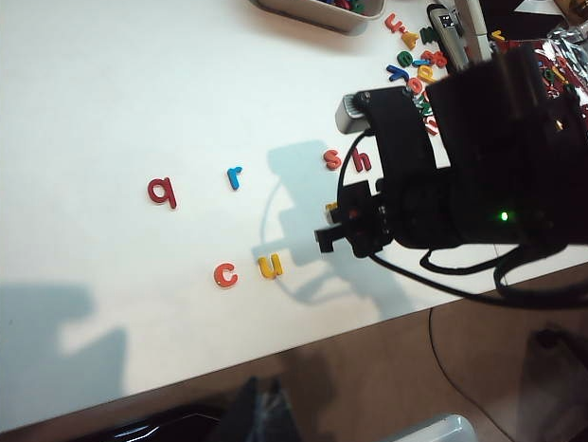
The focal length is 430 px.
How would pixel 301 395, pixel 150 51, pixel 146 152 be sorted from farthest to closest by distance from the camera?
pixel 301 395 > pixel 150 51 > pixel 146 152

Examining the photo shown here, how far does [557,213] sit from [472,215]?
5.5 cm

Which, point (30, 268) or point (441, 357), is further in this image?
point (441, 357)

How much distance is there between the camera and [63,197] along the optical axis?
0.401 m

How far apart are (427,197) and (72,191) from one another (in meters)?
0.317

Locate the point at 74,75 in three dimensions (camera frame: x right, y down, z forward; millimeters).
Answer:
(-217, -144, 433)

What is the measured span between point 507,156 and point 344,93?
0.359 m

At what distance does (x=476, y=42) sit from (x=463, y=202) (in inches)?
18.18

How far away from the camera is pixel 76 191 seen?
40.6 cm

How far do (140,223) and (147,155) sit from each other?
7.2 centimetres

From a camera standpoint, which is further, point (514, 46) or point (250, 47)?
point (514, 46)

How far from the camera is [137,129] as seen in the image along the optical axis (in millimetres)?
444

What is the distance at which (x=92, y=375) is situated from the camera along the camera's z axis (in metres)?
0.373

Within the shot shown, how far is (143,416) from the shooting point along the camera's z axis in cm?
102.9

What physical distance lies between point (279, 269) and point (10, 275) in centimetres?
24.1

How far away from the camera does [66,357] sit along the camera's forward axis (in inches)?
14.55

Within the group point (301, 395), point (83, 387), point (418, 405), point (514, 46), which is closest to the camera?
point (83, 387)

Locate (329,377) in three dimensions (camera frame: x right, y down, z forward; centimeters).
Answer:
(10.4, 45.2, 124.5)

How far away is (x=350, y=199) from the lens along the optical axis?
33.6 cm

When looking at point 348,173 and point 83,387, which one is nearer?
point 83,387

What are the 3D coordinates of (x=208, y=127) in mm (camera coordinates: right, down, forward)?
(-93, -103, 475)

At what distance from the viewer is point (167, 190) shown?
43.6 cm

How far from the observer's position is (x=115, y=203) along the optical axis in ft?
1.369
